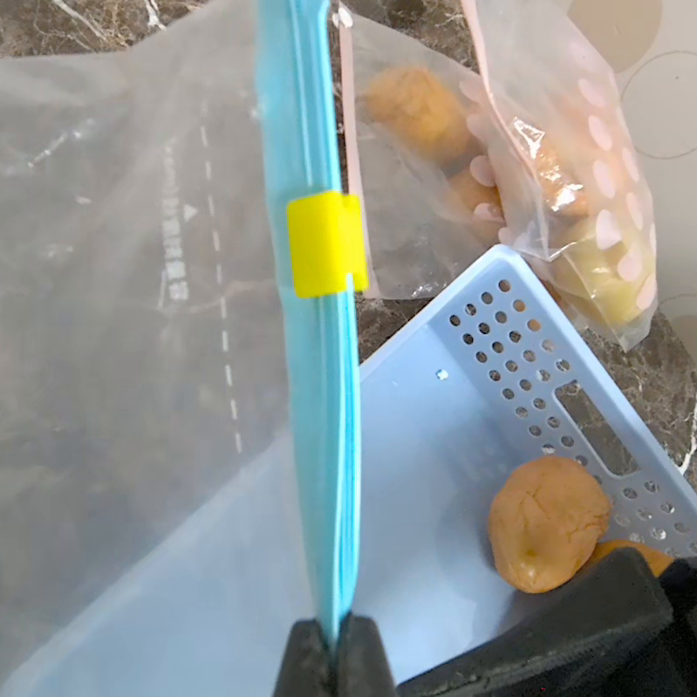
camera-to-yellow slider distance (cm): 9.1
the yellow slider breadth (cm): 1.2
